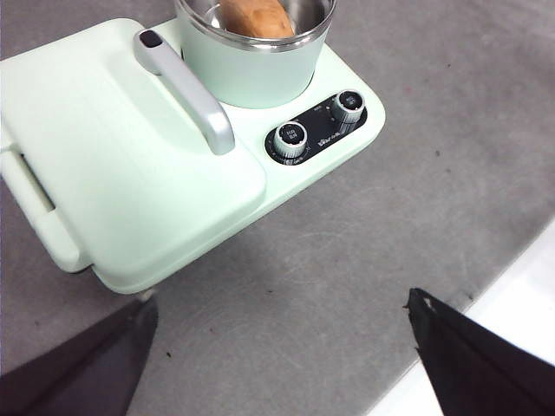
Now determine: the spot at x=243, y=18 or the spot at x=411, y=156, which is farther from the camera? The spot at x=411, y=156
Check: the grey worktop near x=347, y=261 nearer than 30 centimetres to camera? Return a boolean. False
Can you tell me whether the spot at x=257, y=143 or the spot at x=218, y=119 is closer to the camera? The spot at x=218, y=119
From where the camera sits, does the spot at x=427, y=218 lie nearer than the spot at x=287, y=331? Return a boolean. False
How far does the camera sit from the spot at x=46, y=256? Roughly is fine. 39 centimetres
